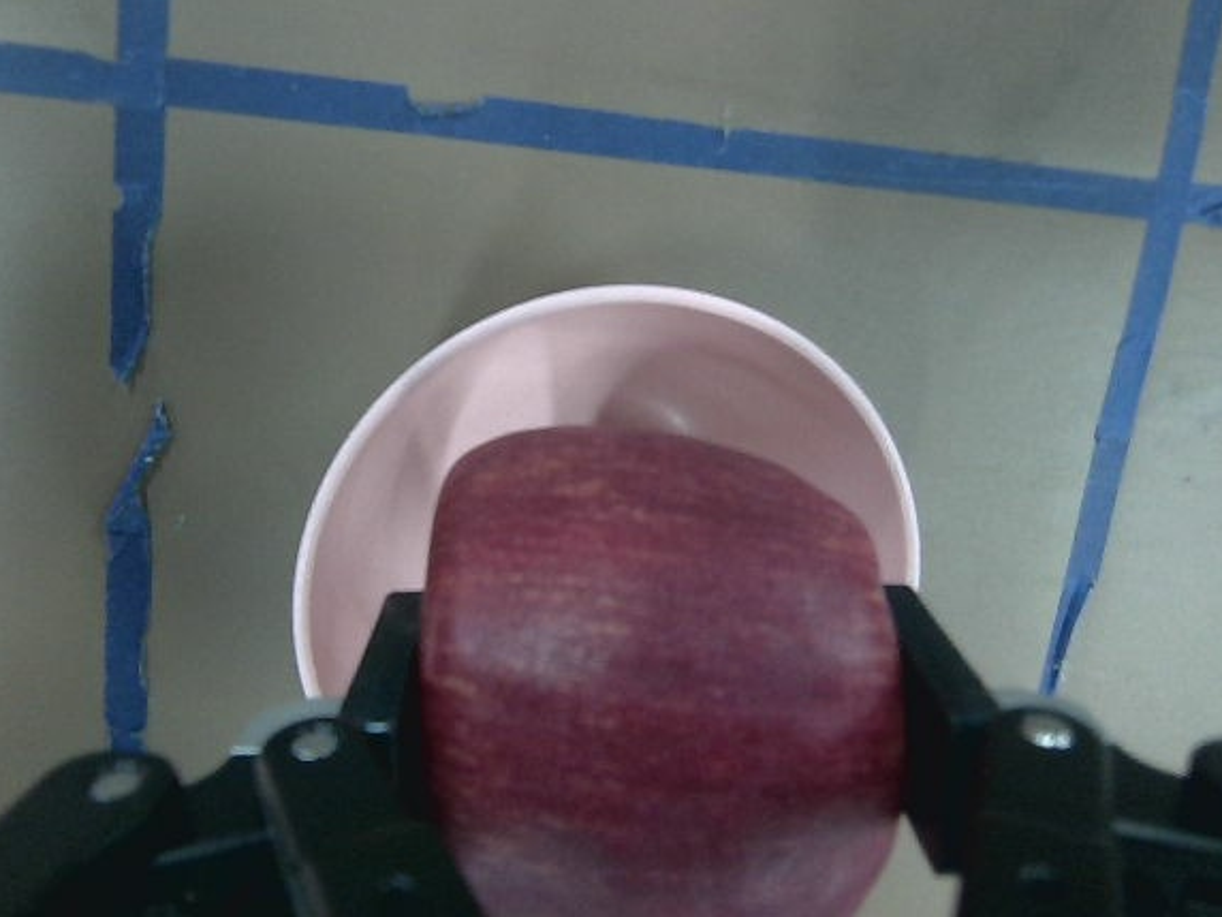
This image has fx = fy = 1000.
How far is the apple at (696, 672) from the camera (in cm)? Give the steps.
Actual span ≈ 6.2 cm
Opposite edges: (421, 672), (898, 672)
Span in the image = 898 - 421 = 477 px
Depth = focal length · actual span / span in the image = 1000 · 6.2 / 477 = 13.0 cm
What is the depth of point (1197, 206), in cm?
24.9
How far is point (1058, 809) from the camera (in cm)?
9.2
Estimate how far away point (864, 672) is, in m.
0.128
